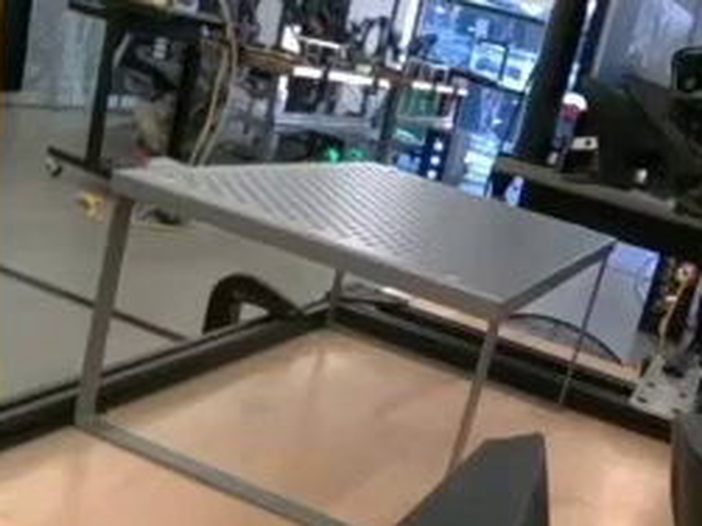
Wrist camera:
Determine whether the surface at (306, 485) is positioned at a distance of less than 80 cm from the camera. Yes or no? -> Yes
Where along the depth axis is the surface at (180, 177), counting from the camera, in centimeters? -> 54.8 cm
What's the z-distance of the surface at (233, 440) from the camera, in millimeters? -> 584 mm
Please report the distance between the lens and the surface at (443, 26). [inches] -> 179.4 in
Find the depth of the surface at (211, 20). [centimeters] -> 429.2 cm
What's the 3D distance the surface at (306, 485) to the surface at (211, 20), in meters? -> 3.984 m
